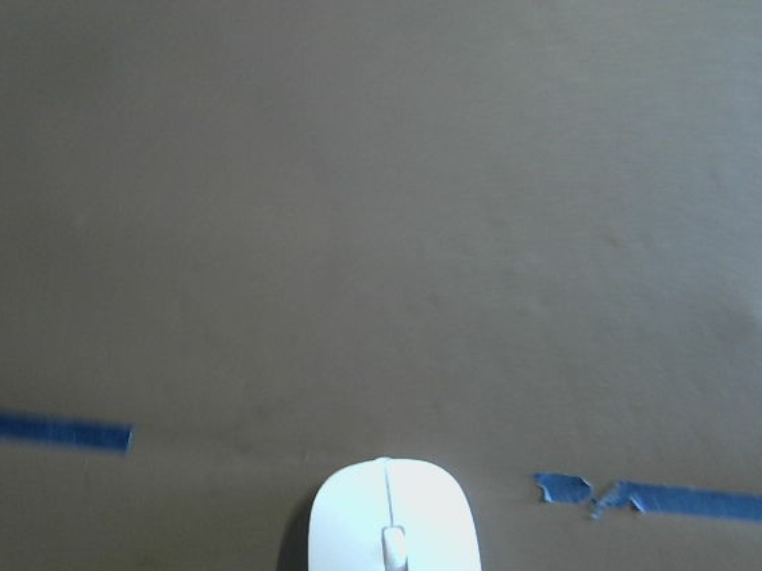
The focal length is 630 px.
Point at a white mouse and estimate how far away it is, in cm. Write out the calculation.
Position in the image: (393, 550)
Endpoints: (308, 553), (478, 553)
Span in the image = 478 − 308 = 170 px
Actual span ≈ 5.6 cm
Depth = focal length × actual span / span in the image = 630 × 5.6 / 170 = 20.8 cm
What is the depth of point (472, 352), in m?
0.225
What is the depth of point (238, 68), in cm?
21.8
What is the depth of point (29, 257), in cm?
21.7
